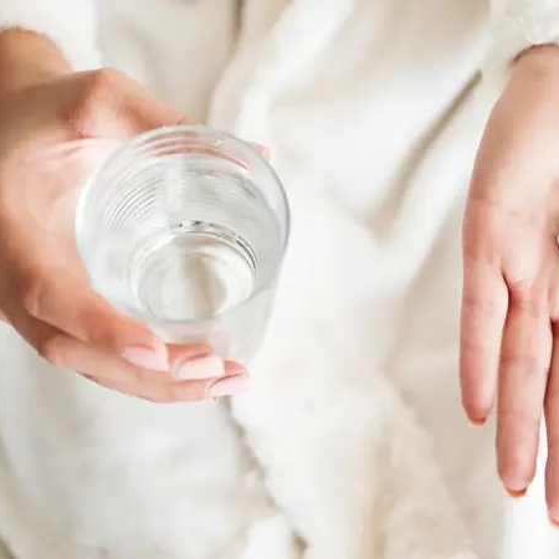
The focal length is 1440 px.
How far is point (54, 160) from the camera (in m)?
0.520
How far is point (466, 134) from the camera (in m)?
0.632
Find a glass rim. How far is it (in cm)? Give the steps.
Location: (204, 134)
Endpoints: (92, 172), (283, 261)
Size in pixels = √((283 - 92)² + (261 - 172)²) = 211 px
Physical size ≈ 6.8 cm
Distance = focal length · physical size / size in pixels = 1440 · 6.8 / 211 = 46.4 cm
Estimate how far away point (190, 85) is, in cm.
61.6
